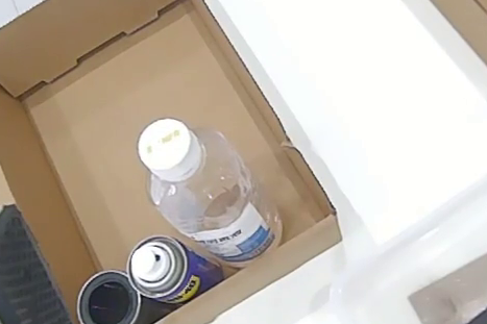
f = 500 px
**Question:** How broad is the spray can at x=168, y=270?
(A) 0.019 m (B) 0.087 m (C) 0.041 m
**Answer:** (C) 0.041 m

**Question:** the depth at the spray can at x=168, y=270?
(A) 0.331 m (B) 0.555 m
**Answer:** (A) 0.331 m

